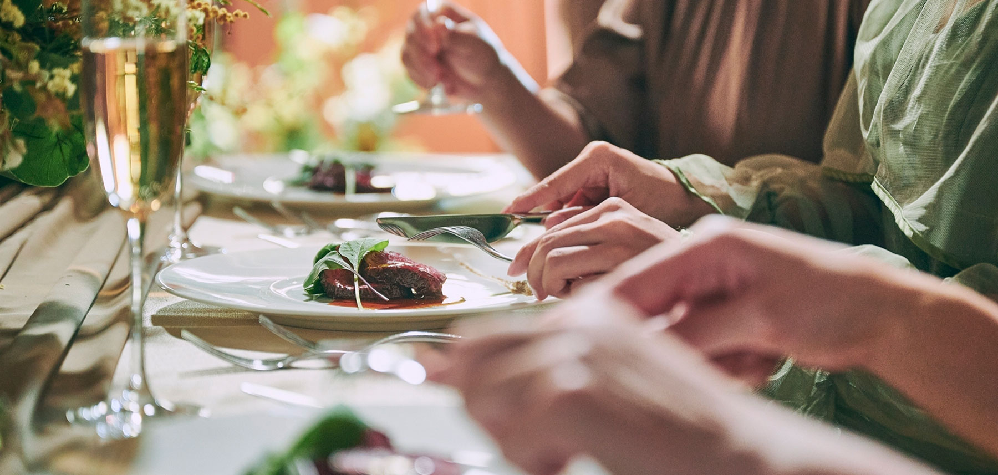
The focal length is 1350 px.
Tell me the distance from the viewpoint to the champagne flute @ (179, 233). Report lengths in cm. 103.4 cm.
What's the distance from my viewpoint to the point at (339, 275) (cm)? 85.0 cm.
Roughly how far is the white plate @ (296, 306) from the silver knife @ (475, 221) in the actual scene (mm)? About 168 mm, straight-line.
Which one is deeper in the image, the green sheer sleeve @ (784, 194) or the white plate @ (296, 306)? The green sheer sleeve.
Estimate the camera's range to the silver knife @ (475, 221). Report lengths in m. 0.913 m.
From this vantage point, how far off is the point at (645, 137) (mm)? The depth is 1412 mm.
